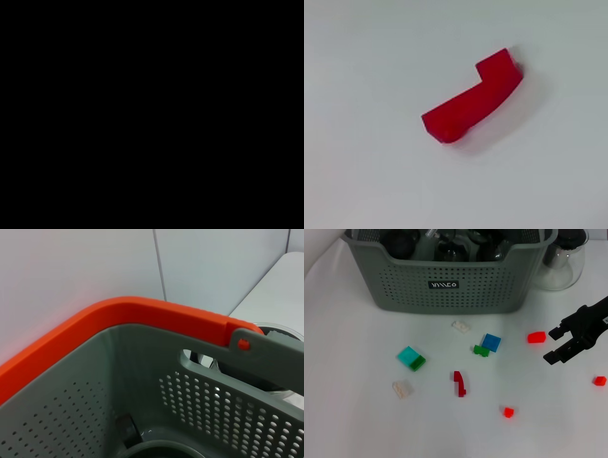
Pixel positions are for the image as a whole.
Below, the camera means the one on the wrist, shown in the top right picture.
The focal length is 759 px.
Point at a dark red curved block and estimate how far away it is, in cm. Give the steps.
Position in the image: (474, 96)
Edge pixels: (434, 136), (514, 60)
Size in pixels = sqrt((514 - 434)**2 + (136 - 60)**2) = 110 px
Actual size ~ 4.8 cm
Distance = focal length * actual size / size in pixels = 759 * 4.8 / 110 = 33.1 cm
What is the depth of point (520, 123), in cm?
33.3
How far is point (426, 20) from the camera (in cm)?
37.7
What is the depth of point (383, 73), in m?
0.372
